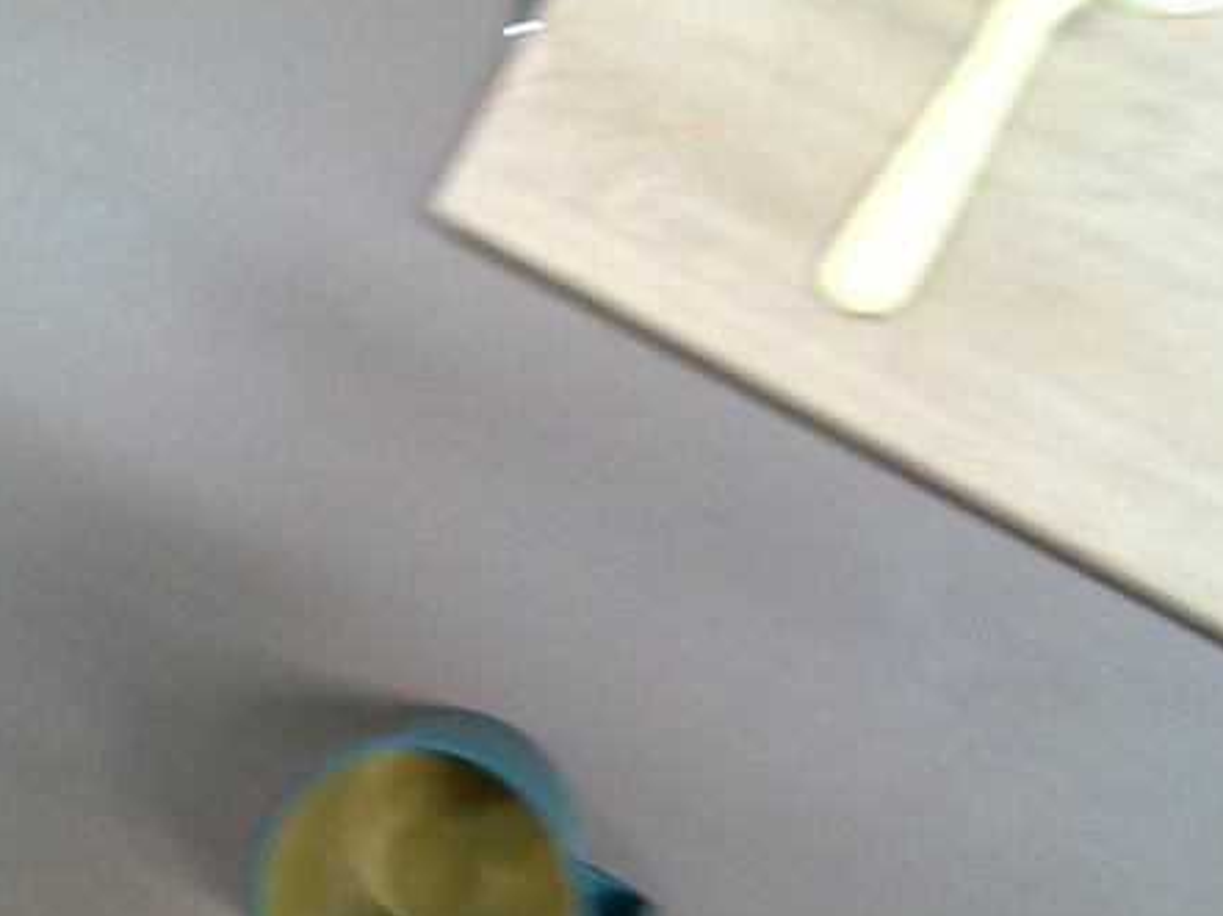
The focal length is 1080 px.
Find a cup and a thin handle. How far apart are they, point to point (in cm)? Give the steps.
Cup: pixel (427, 906), depth ≈ 34.3 cm
Thin handle: pixel (875, 264), depth ≈ 32.2 cm
Difference in the image plane ≈ 24.2 cm
Depth difference = 34.3 − 32.2 = 2.1 cm
Total distance = √(difference in the image plane² + depth difference²) = √(24.2² + 2.1²) = 24.3 cm
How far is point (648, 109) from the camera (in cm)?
33.2
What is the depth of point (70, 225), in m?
0.359
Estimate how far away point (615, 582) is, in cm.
34.3
